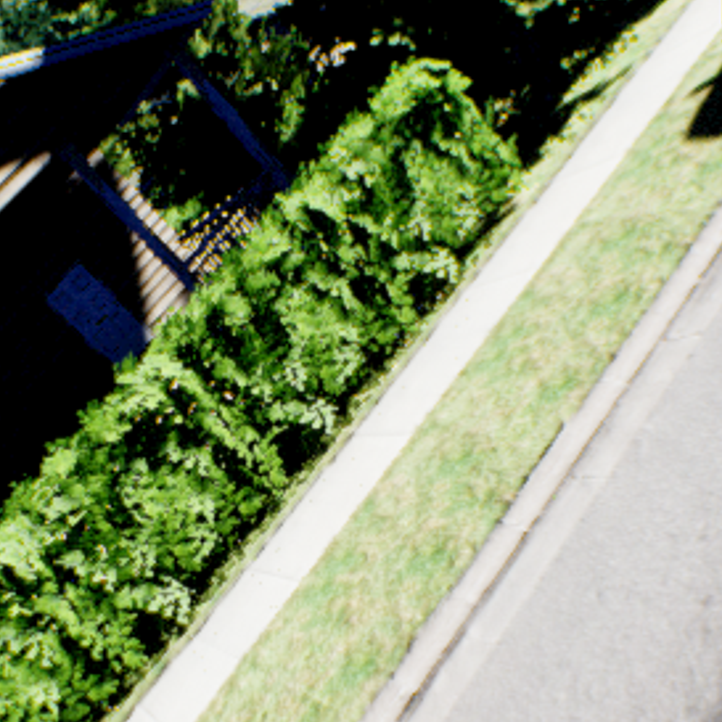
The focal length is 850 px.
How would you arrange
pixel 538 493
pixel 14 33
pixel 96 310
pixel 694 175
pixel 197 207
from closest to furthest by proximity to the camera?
pixel 538 493, pixel 694 175, pixel 96 310, pixel 197 207, pixel 14 33

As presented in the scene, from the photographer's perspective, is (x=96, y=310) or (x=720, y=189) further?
(x=96, y=310)

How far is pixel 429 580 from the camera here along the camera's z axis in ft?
19.3

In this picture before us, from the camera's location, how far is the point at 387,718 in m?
5.06

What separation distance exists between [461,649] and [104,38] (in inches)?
430

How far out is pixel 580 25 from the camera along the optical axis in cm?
1646

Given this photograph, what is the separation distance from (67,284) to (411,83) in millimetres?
9765

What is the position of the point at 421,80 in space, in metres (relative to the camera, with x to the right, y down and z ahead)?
(0.60, -3.05, 10.32)

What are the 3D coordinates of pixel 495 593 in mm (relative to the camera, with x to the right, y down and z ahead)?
(863, 1538, 5485)

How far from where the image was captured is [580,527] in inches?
215

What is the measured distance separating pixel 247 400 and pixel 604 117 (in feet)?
18.4

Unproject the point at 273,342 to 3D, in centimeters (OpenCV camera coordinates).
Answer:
(-98, -15, 924)

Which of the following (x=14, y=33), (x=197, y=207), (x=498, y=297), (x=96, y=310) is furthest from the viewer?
(x=14, y=33)

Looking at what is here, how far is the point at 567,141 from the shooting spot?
1179cm

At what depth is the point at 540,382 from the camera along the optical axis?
7.05 m

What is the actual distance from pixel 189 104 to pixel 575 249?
1584cm

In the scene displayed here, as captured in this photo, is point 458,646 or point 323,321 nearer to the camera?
point 458,646

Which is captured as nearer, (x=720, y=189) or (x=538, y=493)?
(x=538, y=493)

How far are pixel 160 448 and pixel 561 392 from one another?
3.97 meters

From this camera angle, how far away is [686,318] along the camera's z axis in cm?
660

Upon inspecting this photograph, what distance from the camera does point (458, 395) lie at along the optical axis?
311 inches

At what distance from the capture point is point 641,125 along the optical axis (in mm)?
10054

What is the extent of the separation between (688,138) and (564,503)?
15.1ft
